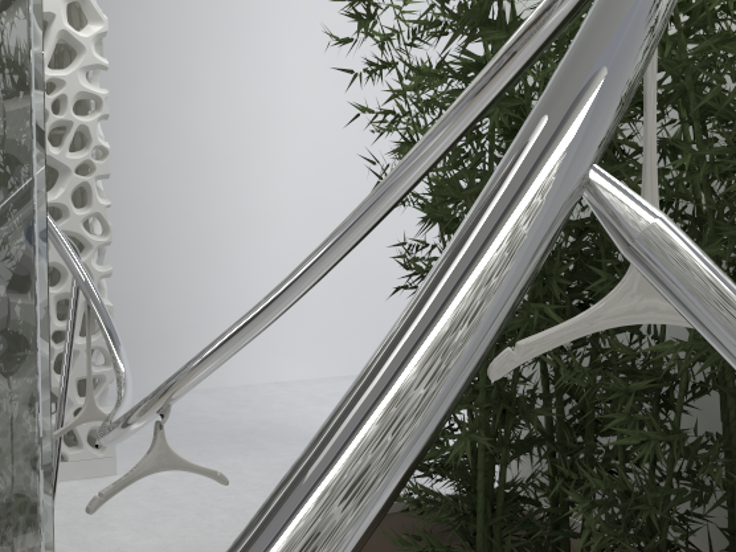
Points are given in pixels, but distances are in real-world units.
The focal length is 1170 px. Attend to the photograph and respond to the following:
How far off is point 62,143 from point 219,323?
3048 mm

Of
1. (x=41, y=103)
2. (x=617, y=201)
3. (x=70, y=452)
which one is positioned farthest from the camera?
(x=70, y=452)

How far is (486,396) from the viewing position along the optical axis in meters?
4.19

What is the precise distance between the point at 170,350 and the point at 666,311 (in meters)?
7.52

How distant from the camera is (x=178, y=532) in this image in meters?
5.30

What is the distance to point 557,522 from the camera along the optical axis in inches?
176

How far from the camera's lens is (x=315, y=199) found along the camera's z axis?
30.2ft

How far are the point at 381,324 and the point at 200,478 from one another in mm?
3516

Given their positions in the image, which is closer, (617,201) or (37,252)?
(617,201)

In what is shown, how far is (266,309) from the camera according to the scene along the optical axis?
107 inches

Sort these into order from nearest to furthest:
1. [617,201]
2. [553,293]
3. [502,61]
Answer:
[617,201]
[502,61]
[553,293]

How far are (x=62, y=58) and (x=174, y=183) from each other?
2108mm

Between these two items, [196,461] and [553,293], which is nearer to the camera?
[553,293]

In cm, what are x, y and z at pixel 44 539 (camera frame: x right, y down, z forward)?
(-41, 34, 152)

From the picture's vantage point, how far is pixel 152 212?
28.3ft

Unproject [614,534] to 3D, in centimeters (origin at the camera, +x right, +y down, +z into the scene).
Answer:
(76, 80, 366)

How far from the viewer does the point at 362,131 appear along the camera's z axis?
30.7ft

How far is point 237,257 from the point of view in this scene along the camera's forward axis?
8.96m

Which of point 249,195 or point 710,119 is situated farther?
point 249,195

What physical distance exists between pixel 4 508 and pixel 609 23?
1017 mm

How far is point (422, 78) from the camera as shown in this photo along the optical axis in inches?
174

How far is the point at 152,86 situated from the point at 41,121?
728 centimetres

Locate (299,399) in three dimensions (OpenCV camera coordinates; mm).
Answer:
(-489, 881, 8456)
